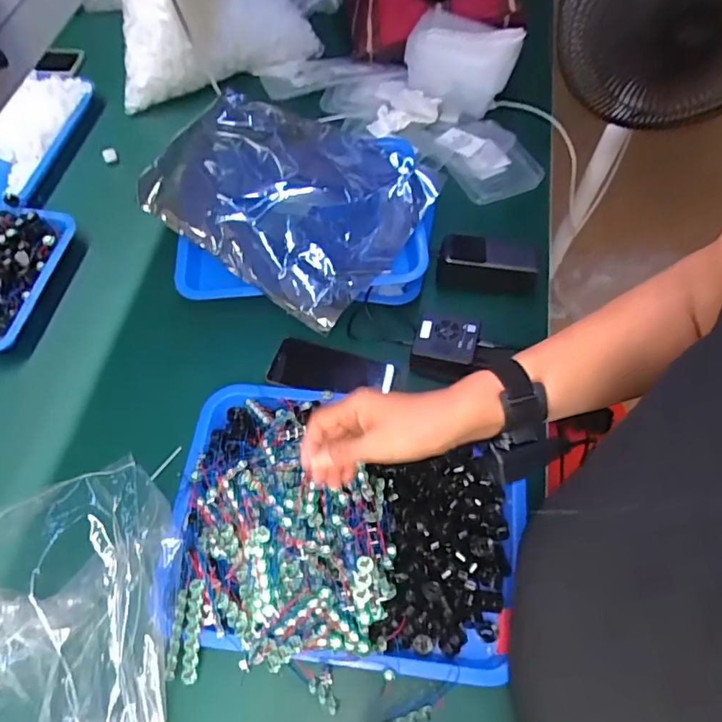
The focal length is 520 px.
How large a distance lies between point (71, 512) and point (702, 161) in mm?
1685

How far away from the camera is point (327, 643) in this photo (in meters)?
0.443

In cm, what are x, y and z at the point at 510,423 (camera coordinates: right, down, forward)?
(11.9, 5.3, 42.2)

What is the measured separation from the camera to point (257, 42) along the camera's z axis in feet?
2.917

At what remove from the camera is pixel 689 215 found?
1.577 m

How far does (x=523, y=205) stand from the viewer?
0.850m

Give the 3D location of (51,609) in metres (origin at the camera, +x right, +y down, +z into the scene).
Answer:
(-0.314, 0.252, 0.481)

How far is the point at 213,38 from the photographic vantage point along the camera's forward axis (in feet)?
2.786

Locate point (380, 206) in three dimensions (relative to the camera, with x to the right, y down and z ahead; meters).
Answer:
(0.022, -0.196, 0.719)

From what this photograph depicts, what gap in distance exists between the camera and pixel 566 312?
1.640 metres

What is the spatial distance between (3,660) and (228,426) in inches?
12.58

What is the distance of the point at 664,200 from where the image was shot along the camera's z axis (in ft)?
5.015

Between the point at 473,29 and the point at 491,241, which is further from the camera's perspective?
the point at 473,29

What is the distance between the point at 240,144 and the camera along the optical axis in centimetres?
74.5

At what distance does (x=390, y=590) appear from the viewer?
1.521 ft

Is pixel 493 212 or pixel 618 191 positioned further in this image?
pixel 618 191

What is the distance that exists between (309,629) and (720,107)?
0.866 meters

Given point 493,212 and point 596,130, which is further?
point 596,130

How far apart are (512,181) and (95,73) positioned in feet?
2.552

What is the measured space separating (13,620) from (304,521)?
281mm

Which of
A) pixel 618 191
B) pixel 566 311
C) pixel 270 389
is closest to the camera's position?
pixel 270 389

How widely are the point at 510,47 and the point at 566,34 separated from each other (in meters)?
0.130

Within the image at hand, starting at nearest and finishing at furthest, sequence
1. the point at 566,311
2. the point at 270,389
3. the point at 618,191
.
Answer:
the point at 270,389
the point at 618,191
the point at 566,311
